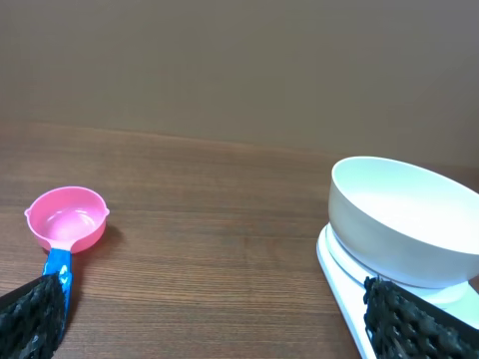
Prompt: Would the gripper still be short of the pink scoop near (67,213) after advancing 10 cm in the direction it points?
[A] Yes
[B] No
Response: [A]

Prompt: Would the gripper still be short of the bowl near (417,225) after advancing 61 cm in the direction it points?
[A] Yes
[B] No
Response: [B]

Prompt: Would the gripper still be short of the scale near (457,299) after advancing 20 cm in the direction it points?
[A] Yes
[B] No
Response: [B]

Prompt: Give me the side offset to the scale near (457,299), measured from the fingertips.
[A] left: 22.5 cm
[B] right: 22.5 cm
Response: [B]

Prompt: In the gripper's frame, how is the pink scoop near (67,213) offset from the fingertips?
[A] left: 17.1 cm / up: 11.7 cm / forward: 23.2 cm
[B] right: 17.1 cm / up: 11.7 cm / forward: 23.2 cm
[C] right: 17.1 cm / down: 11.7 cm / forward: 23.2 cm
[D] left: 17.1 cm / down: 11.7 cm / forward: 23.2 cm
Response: [D]

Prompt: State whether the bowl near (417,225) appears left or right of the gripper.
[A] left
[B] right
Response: [B]

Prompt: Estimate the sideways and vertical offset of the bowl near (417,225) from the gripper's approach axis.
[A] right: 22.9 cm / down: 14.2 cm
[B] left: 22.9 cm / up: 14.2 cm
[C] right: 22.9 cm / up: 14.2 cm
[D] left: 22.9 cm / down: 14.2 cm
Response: [A]

